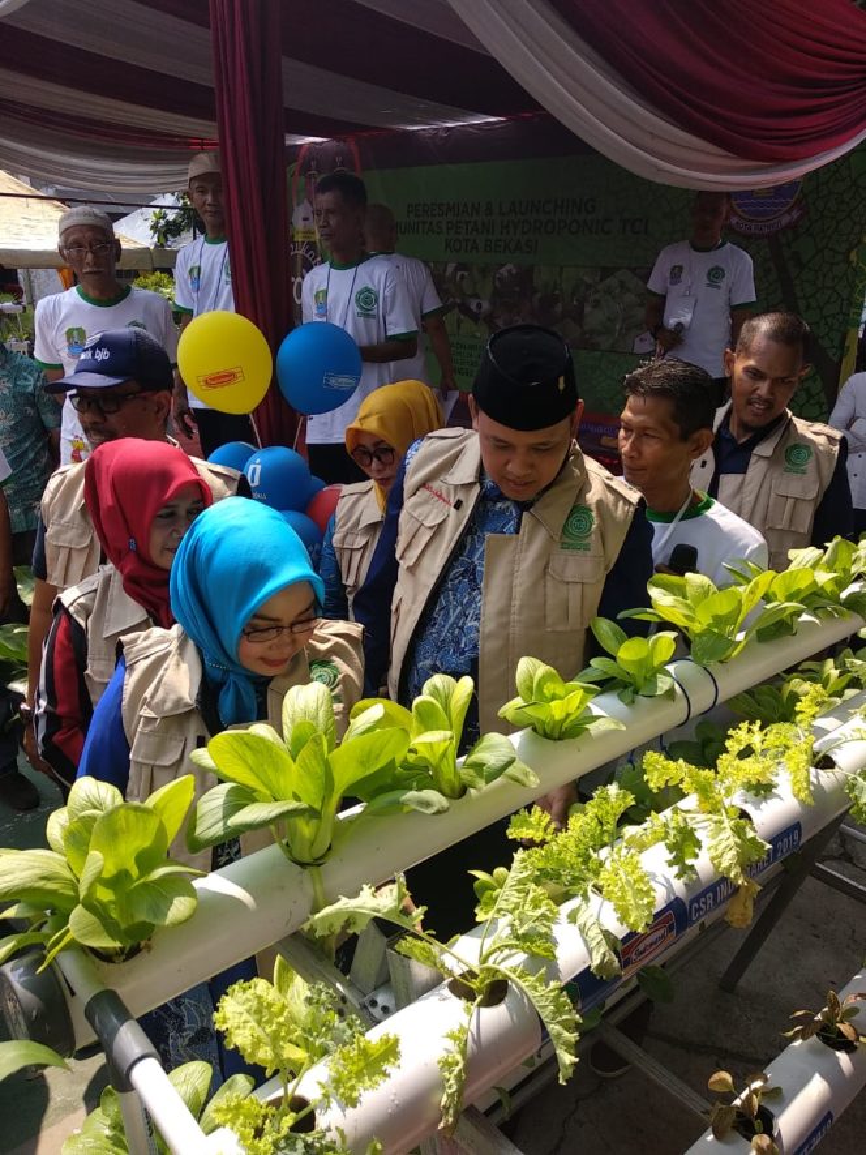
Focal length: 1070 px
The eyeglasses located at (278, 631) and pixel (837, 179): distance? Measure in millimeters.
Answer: 3295 millimeters
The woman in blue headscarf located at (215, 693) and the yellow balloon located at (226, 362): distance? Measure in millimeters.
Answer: 1493 millimeters
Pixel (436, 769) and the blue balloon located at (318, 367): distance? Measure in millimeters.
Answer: 1939 millimeters
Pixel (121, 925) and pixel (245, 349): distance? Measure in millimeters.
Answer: 2079 millimeters
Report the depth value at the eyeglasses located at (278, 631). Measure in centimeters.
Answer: 155.3 centimeters
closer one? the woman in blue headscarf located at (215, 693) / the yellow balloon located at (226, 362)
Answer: The woman in blue headscarf
